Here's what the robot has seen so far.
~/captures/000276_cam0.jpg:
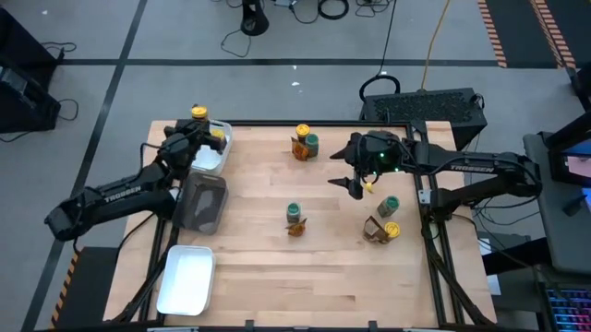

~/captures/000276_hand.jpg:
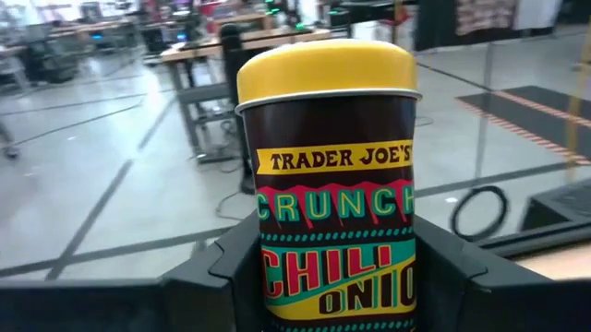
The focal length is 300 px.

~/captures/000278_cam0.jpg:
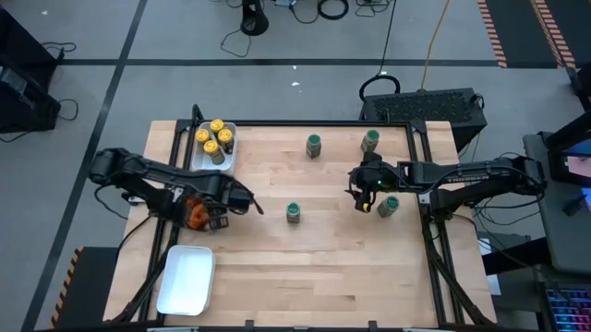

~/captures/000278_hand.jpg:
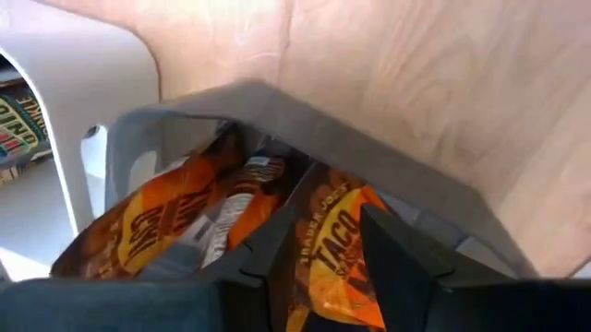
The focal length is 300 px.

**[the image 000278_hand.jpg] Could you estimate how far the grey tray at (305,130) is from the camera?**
0.5 ft

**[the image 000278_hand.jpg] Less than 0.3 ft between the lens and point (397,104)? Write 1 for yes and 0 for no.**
0

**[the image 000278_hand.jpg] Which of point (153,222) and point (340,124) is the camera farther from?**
point (340,124)

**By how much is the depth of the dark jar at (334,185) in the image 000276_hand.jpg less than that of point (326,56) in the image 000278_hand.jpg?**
0.3 ft

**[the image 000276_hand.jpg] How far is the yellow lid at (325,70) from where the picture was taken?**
0.2 ft

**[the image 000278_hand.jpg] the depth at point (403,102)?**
0.5 ft

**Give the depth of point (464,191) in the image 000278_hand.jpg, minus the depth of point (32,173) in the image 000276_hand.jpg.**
-8.0 ft

